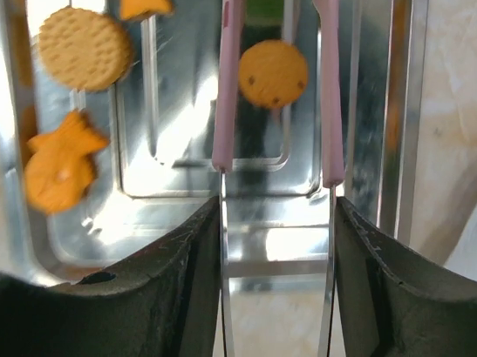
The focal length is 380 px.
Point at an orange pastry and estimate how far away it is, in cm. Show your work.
Position in the image: (60, 170)
Edge pixels: (27, 198), (92, 131)
Size in the image = √((92 - 27)² + (198 - 131)²) = 93 px
Actual size ≈ 5.5 cm
Distance from the camera = focal length · actual size / size in the image = 380 · 5.5 / 93 = 22.5 cm
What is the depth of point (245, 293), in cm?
26.8
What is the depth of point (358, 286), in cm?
9.4
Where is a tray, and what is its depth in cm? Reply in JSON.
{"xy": [153, 113], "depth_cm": 23.8}
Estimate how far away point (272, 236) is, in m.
0.261
